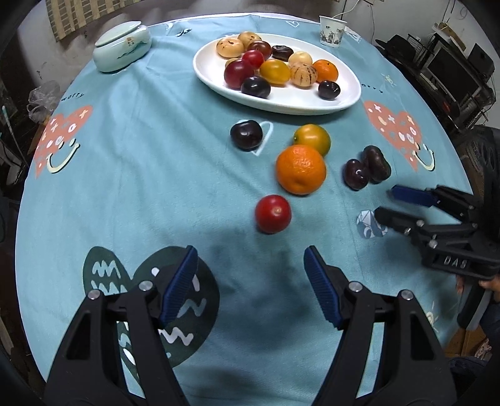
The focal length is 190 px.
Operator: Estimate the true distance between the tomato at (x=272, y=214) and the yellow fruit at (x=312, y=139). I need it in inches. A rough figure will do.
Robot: Best guess: 3 inches.
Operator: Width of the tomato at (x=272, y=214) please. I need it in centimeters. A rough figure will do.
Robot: 3 centimeters
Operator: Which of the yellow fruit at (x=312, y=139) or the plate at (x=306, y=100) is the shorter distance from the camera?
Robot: Going with the yellow fruit.
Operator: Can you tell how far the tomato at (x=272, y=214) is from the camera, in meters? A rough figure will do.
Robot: Close to 0.14 meters.
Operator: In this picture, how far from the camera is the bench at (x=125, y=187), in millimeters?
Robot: Roughly 165 millimeters from the viewpoint.
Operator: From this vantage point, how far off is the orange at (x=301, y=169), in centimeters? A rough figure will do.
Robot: Its depth is about 15 centimeters.
